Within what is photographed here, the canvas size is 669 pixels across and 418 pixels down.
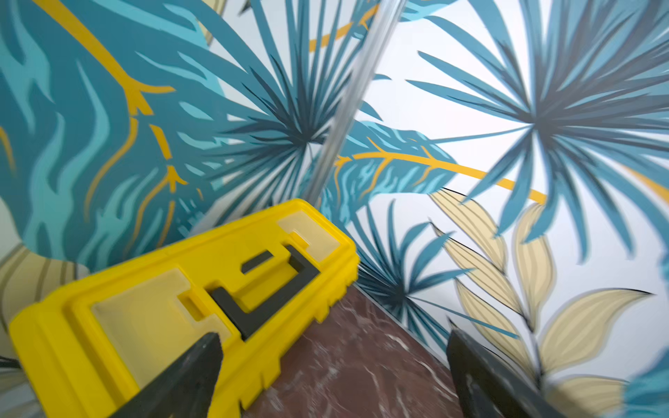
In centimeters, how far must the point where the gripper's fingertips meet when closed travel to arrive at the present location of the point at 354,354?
41.3

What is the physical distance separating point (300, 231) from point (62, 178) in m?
0.25

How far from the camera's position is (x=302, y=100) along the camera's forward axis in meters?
0.38

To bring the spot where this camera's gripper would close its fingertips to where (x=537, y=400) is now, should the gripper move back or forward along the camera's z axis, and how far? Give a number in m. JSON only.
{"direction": "back", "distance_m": 0.036}

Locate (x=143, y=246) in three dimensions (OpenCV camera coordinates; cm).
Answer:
(-22.7, 4.2, 27.9)

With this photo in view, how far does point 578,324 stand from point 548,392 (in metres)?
0.16

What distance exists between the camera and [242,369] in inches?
8.33

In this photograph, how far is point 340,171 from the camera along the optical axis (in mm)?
562

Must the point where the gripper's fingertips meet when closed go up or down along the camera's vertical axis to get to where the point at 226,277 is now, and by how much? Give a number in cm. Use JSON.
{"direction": "down", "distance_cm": 2.2}

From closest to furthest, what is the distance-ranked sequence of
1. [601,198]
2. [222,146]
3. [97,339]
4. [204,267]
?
[97,339], [204,267], [222,146], [601,198]

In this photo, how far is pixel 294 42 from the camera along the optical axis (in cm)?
29.8

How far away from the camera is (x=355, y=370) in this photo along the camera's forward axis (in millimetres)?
427

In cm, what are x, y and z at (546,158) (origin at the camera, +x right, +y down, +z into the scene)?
(34.7, -7.6, 38.2)

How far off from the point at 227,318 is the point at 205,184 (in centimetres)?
16.6

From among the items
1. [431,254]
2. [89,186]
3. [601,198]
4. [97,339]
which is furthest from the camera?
[431,254]

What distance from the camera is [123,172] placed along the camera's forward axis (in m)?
0.22

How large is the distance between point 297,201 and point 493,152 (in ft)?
1.17

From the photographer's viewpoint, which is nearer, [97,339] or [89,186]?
[97,339]

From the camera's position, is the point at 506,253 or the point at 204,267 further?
the point at 506,253

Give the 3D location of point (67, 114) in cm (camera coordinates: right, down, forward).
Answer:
(-19.0, -6.2, 16.7)

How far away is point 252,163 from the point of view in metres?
0.36

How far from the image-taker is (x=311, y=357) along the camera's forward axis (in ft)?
1.35

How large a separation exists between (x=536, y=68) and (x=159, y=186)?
1.776 ft

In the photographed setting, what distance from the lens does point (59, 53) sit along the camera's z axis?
0.485 ft

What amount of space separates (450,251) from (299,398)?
37.6 cm

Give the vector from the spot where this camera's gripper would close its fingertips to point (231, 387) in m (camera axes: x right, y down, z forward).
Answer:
(-0.089, 0.095, 0.107)

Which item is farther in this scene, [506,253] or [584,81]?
[506,253]
